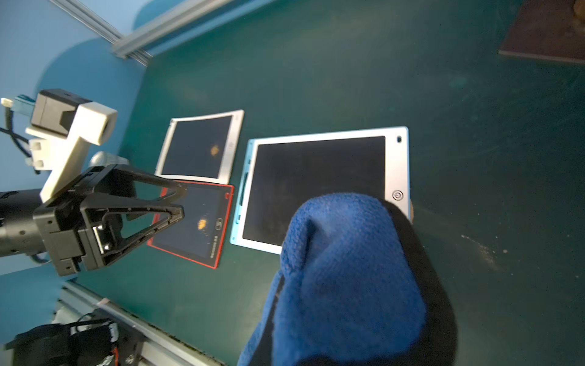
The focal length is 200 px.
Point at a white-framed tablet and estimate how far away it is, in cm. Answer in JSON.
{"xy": [360, 160], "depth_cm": 31.0}
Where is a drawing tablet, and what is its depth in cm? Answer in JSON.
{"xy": [193, 239], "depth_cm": 41.4}
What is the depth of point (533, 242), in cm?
20.9
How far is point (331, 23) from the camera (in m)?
0.411
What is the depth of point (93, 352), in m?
0.381
